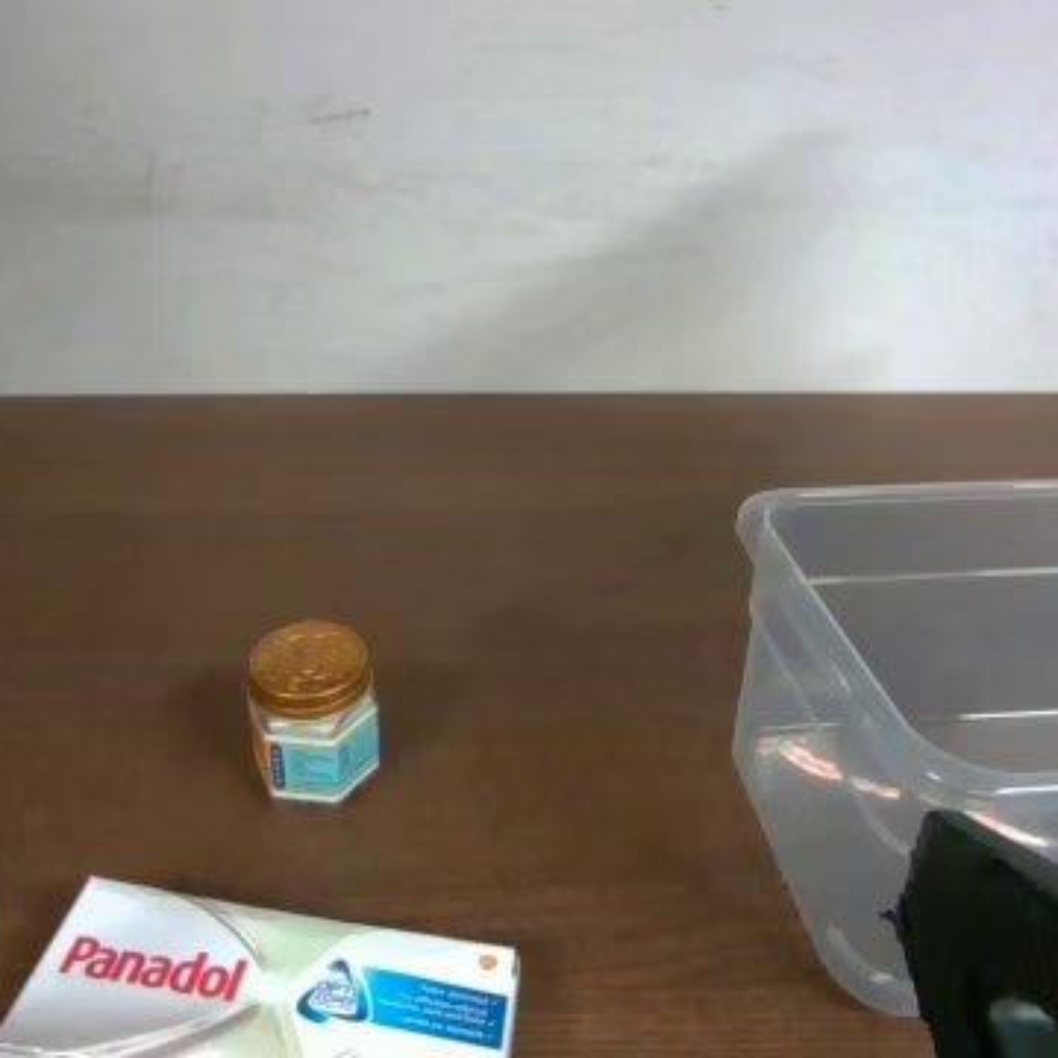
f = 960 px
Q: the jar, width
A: The jar: about 41 mm.
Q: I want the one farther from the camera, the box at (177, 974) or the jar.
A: Probably the jar.
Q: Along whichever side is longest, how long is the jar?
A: Probably 60 mm.
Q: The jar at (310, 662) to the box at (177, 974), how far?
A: 102 mm or so.
